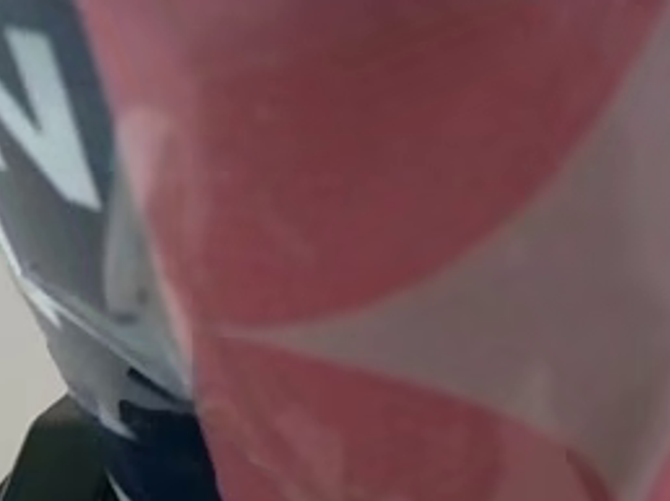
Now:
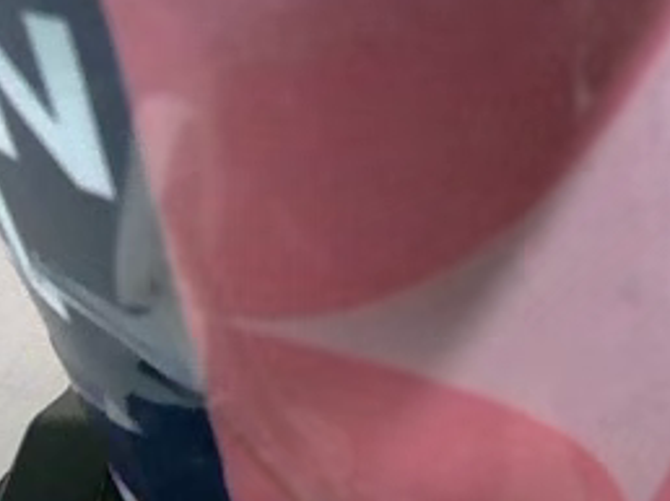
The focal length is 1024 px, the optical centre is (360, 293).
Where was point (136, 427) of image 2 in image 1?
on the gripper
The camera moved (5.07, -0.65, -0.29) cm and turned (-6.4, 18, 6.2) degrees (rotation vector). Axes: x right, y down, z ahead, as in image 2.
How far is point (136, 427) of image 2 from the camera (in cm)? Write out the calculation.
Match in image 1: it moves with the camera, so can't triangulate
Depth by eye ≈ 6.0 cm
